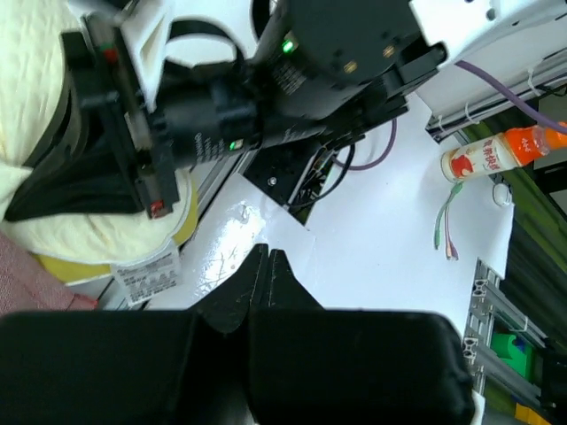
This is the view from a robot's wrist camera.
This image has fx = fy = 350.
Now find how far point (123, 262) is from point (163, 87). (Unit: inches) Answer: 5.3
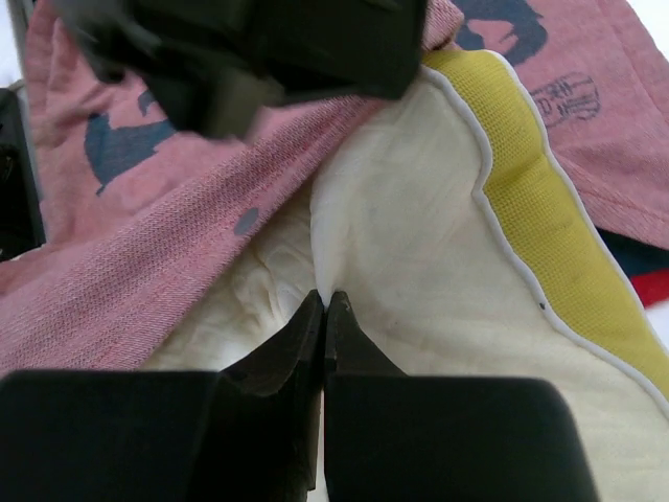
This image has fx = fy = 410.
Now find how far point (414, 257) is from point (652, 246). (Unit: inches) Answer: 7.4
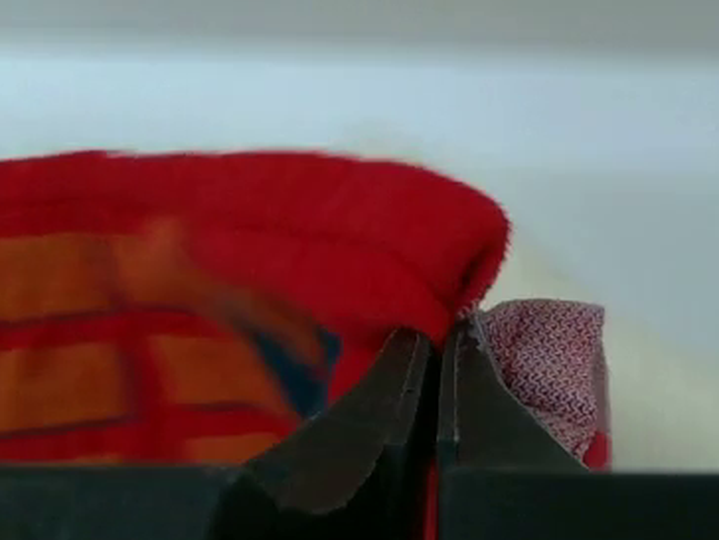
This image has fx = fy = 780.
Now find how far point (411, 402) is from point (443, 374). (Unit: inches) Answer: 0.5
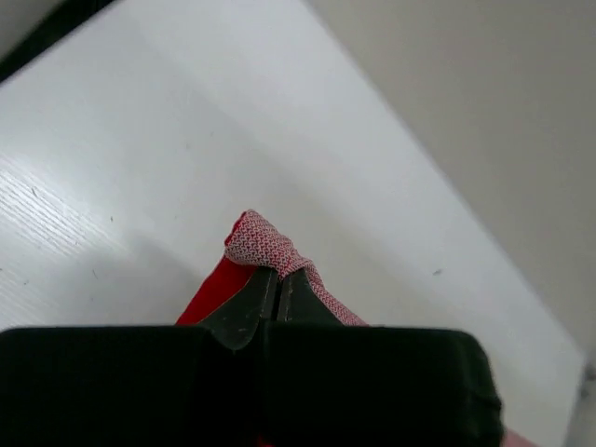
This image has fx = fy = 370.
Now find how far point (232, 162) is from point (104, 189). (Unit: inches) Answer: 5.3
